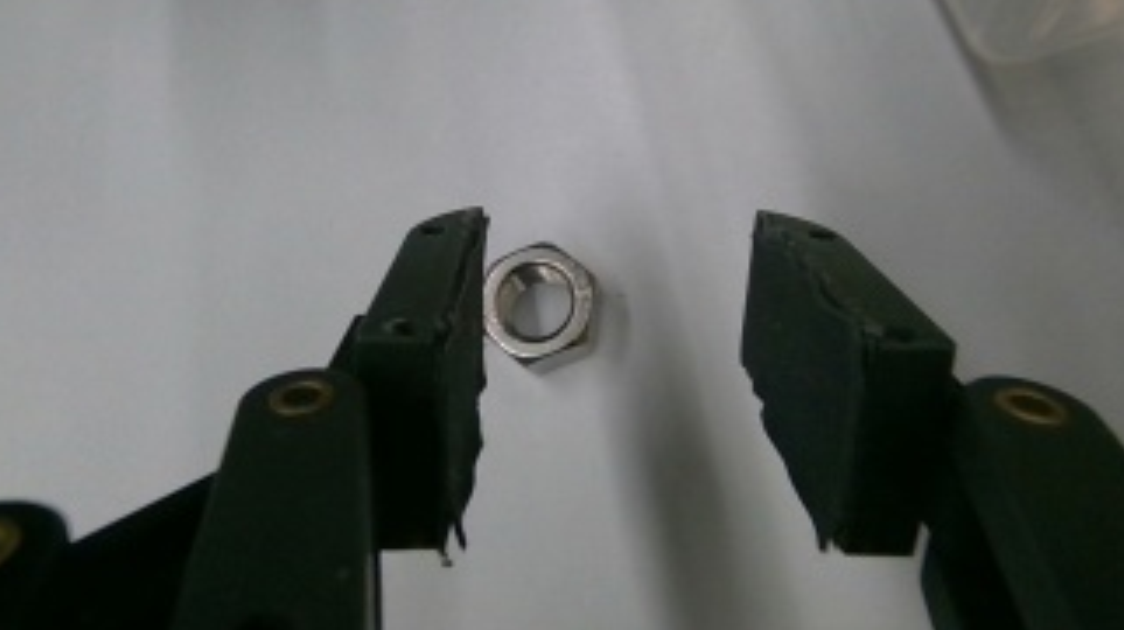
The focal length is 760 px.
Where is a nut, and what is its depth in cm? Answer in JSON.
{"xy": [540, 264], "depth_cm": 14.4}
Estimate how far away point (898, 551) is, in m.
0.07
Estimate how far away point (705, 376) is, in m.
0.14
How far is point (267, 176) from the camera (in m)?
0.17
